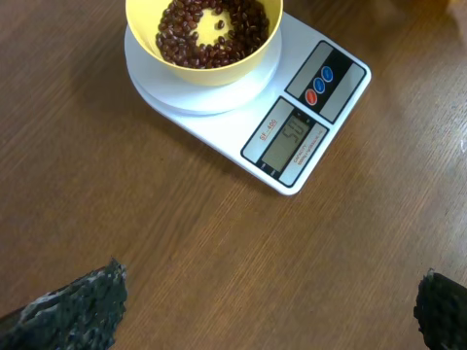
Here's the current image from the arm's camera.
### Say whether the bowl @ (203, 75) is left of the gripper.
Yes.

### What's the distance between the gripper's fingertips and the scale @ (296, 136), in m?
I estimate 0.207 m.

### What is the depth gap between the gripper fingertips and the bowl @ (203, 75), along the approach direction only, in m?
About 0.172 m.

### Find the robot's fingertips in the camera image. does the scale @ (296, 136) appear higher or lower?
The scale @ (296, 136) is higher in the camera image.

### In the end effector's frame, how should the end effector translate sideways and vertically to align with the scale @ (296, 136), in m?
The gripper should go 0.018 m right and 0.023 m down.

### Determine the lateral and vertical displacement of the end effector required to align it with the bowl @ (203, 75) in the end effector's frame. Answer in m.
To line the gripper up with the bowl @ (203, 75) in its own frame, it should move 0.054 m left and 0.036 m up.

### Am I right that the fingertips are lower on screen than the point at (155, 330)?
No.

